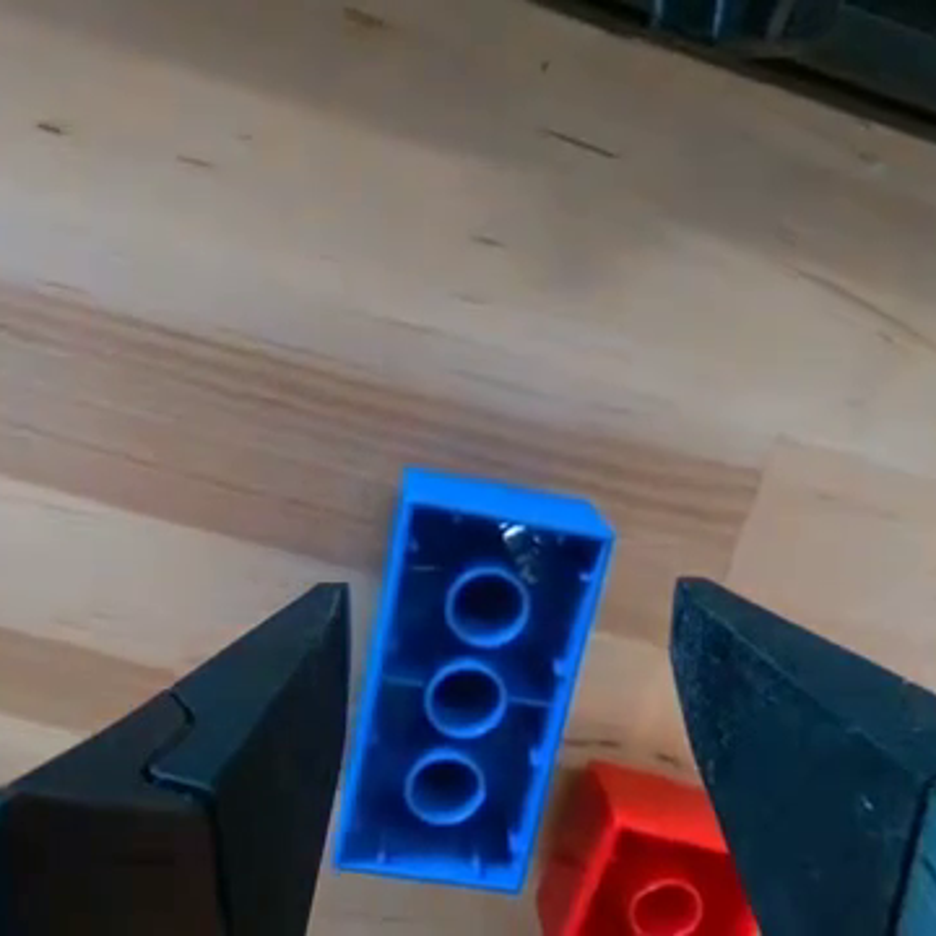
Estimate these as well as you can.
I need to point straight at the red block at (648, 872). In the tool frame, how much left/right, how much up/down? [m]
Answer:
right 0.03 and down 0.06
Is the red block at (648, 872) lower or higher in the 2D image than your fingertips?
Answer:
lower
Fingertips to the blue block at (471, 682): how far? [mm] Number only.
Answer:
26
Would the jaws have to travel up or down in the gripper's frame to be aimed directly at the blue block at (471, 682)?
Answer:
down
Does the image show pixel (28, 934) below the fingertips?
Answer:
yes
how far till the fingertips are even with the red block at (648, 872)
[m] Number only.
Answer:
0.02
